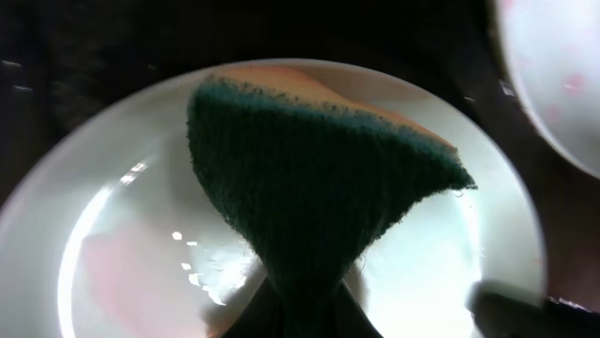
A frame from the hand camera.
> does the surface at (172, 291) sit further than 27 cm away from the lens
no
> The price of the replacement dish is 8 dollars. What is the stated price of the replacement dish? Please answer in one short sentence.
The replacement dish is priced at 8 dollars.
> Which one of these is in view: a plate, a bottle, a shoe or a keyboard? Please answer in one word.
Plate
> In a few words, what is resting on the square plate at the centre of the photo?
The plate is round; a sponge is over it.
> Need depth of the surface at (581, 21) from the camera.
Depth: 10.9 cm.
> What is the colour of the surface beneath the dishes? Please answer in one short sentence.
The surface beneath the dishes is dark, close to black.
